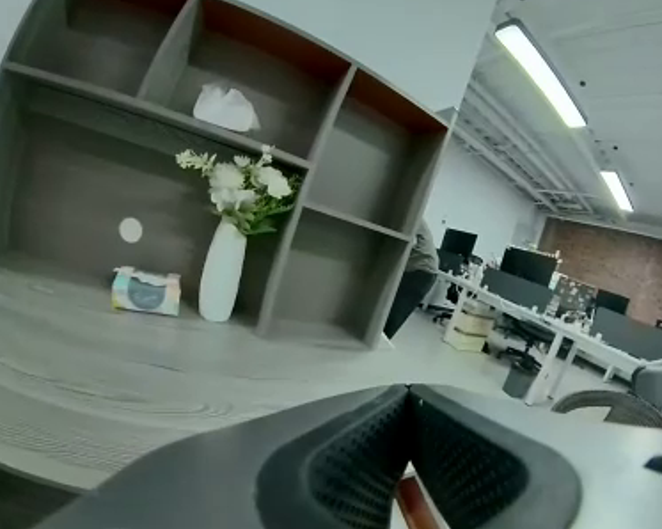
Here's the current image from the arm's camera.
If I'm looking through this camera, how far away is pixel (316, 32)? It's about 48.7 centimeters away.
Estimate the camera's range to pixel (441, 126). Approximately 52.2 centimeters.
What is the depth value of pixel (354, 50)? 51.9 centimeters.
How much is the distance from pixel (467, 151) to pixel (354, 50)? Roughly 403.6 centimeters.
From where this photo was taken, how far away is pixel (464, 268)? Approximately 291.5 centimeters.
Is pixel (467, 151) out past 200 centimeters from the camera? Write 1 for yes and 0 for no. 1
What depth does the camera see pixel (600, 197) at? I'd say 298.7 centimeters.
